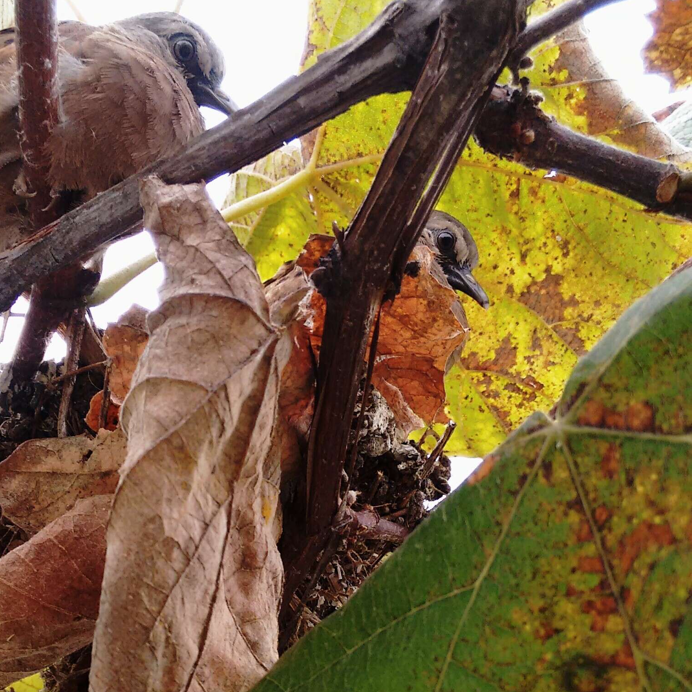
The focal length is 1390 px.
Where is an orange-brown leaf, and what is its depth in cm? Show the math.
Location: (405, 338)
Endpoints: (329, 236), (446, 420)
Span in the image = √((446 − 329)² + (420 − 236)²) = 218 px
Actual span ≈ 5.5 cm
Distance from the camera = focal length × actual span / span in the image = 1390 × 5.5 / 218 = 35.1 cm
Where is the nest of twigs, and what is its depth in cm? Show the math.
Location: (383, 494)
Endpoints: (287, 646), (407, 441)
Span in the image = √((407 − 287)² + (646 − 441)²) = 238 px
Actual span ≈ 5.9 cm
Distance from the camera = focal length × actual span / span in the image = 1390 × 5.9 / 238 = 34.5 cm
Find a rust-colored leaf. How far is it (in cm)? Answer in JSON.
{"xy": [180, 549], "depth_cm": 24.2}
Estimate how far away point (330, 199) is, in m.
0.430
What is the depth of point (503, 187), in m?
0.429
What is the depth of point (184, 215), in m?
0.270
